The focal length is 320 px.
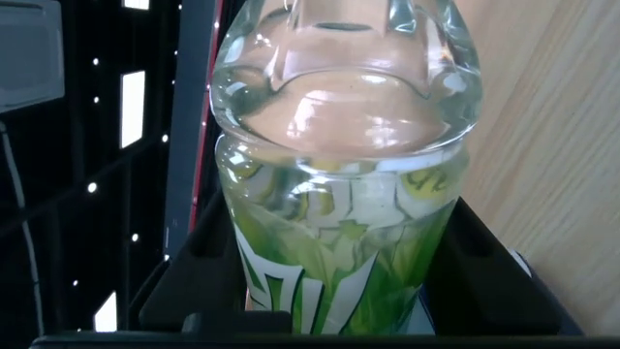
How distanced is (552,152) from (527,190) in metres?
0.025

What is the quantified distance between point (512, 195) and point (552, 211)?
0.033m

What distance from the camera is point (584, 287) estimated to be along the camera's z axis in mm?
139

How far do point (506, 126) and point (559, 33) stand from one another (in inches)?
2.39

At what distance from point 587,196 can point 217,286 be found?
6.63 inches

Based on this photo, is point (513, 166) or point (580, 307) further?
point (513, 166)

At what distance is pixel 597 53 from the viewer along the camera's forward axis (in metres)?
0.162

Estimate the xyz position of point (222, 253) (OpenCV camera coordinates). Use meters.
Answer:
(-0.023, 0.021, 0.082)

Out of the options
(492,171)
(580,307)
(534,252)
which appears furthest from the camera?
(492,171)

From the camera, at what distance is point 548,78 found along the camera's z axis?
7.47 inches

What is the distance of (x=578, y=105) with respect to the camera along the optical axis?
0.540 ft

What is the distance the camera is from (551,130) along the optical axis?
17.8cm

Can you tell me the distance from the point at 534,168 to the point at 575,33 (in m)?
0.078

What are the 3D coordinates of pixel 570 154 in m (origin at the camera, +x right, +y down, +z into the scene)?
(0.133, -0.010, 0.162)

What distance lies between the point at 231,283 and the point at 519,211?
181mm

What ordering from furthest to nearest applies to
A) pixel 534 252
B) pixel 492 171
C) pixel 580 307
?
pixel 492 171 → pixel 534 252 → pixel 580 307

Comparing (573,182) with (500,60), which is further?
(500,60)

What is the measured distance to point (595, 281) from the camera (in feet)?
0.443

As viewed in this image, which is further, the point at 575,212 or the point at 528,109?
the point at 528,109

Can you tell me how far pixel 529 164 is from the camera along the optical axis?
18.9cm

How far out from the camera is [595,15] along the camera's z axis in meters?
0.168

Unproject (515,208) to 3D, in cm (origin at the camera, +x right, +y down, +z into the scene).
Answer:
(12.4, 2.1, 19.2)

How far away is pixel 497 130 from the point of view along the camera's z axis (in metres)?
0.228
